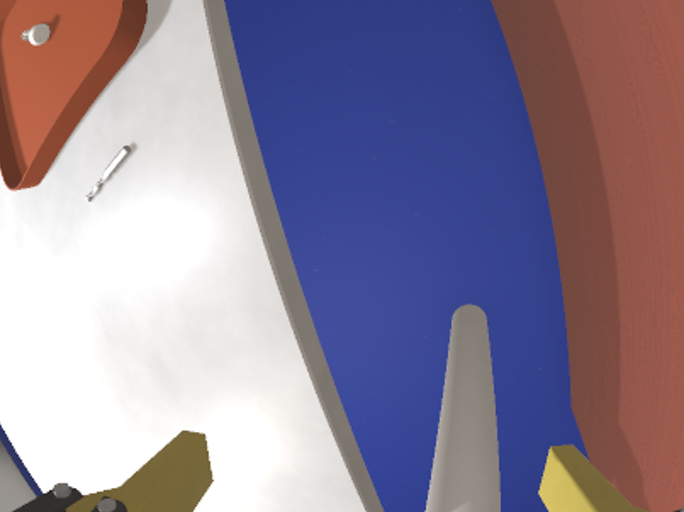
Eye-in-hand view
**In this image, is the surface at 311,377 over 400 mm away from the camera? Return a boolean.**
False

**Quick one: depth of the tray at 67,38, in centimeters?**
26.8 cm

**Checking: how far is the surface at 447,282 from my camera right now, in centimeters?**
92.2 cm

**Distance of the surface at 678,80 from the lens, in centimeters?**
18.4 cm

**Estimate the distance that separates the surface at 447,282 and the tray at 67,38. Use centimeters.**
88.8 cm

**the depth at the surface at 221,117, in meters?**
0.238 m

